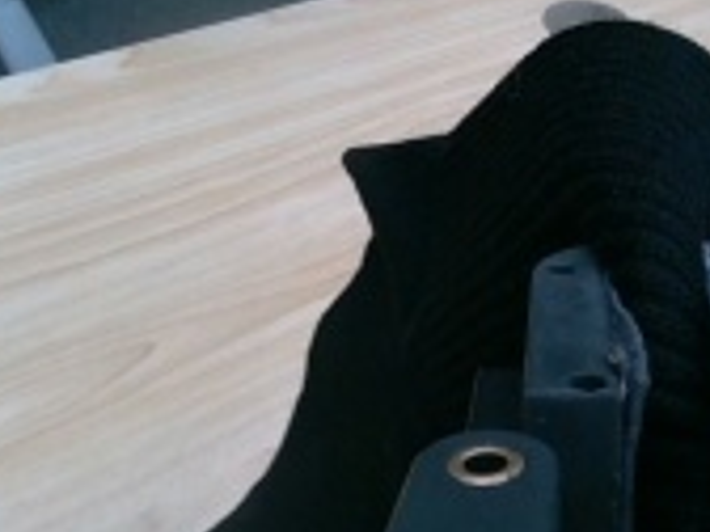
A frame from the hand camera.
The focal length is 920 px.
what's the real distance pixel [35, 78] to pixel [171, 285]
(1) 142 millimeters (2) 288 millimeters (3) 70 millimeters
(1) 142 millimeters
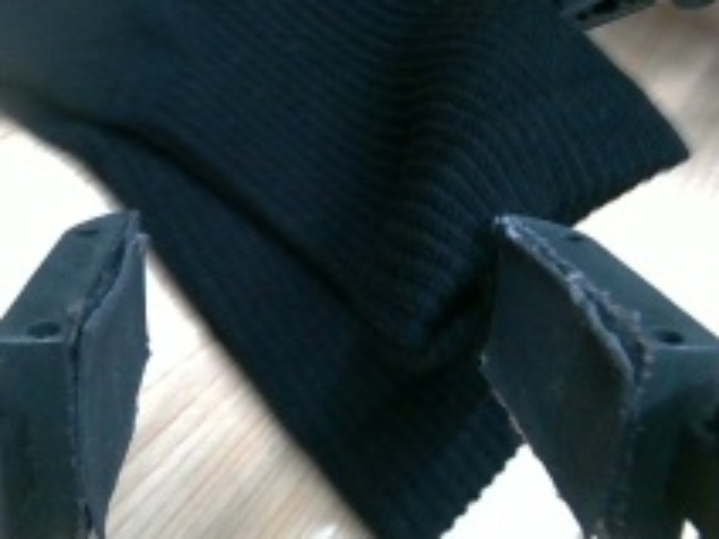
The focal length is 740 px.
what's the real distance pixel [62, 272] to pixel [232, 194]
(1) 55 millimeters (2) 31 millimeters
(1) 55 millimeters
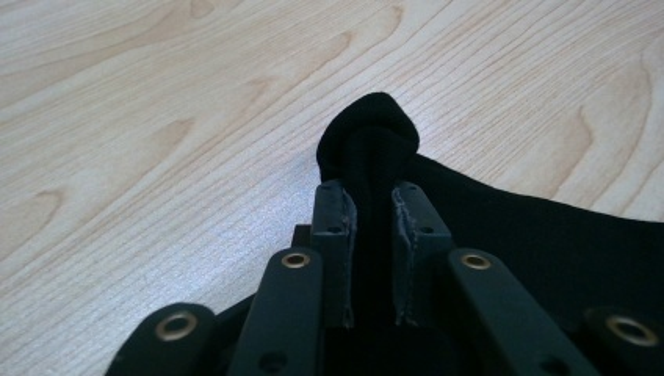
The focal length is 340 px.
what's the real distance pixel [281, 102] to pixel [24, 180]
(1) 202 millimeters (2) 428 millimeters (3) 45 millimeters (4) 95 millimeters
(4) 95 millimeters
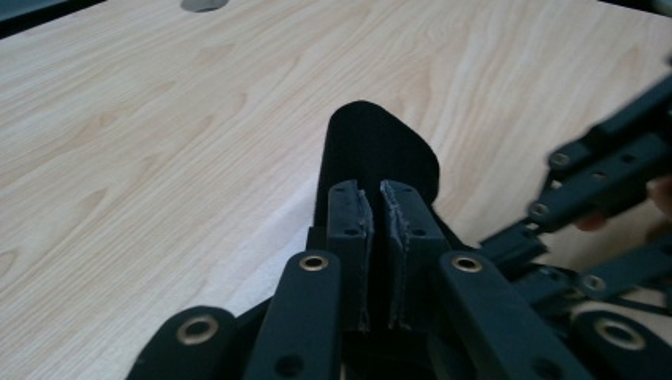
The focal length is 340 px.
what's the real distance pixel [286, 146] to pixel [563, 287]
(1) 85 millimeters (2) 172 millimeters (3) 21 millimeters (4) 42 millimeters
(2) 172 millimeters
